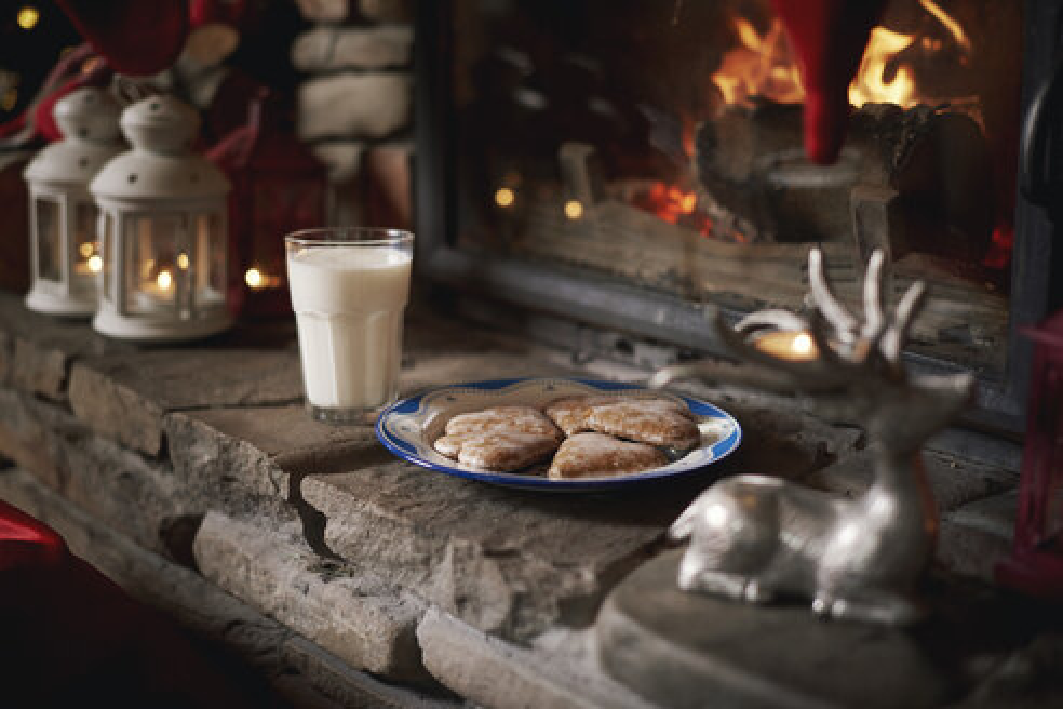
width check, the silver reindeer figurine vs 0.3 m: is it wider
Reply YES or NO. NO
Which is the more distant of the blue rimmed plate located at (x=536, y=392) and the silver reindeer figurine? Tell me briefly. The blue rimmed plate is more distant.
